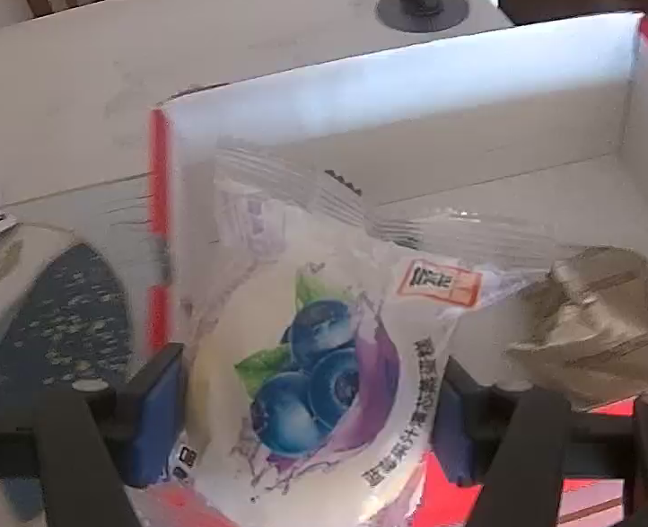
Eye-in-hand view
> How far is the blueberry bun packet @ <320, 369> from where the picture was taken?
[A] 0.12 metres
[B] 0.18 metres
A
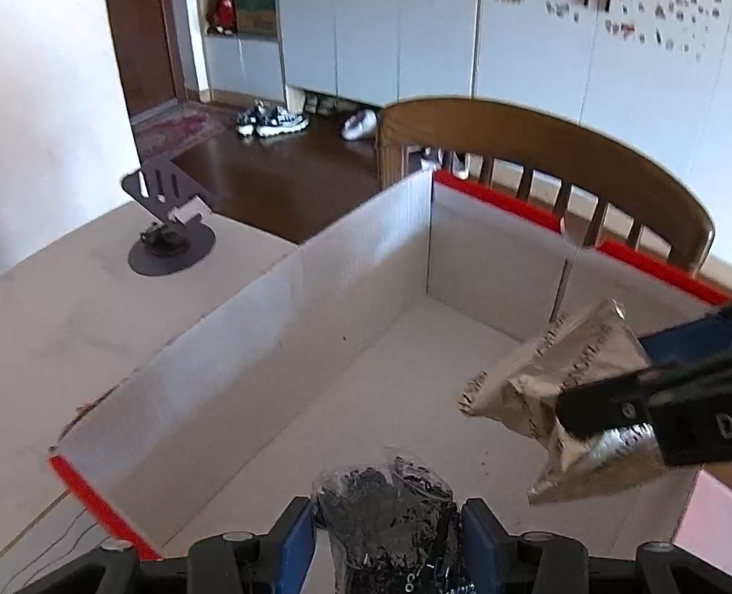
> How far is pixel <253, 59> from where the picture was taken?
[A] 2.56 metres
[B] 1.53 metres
A
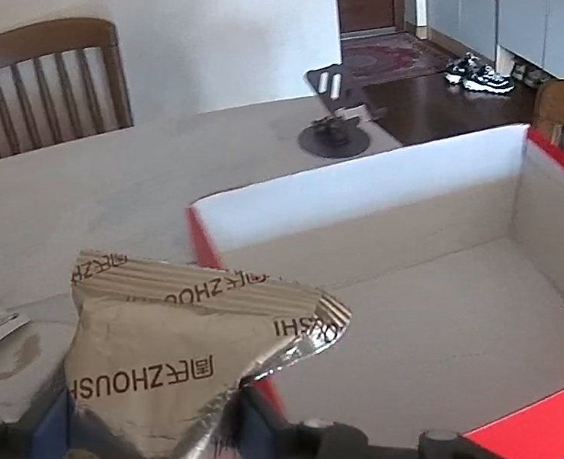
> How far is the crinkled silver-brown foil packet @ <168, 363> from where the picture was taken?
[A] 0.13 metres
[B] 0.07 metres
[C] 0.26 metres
A
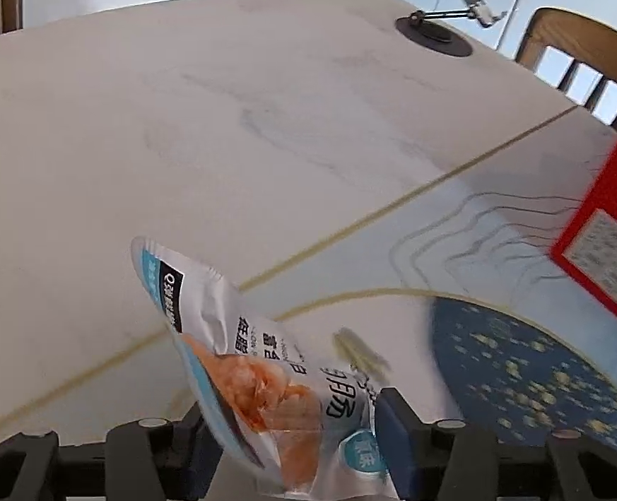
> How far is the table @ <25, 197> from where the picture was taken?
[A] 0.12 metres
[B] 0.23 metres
B
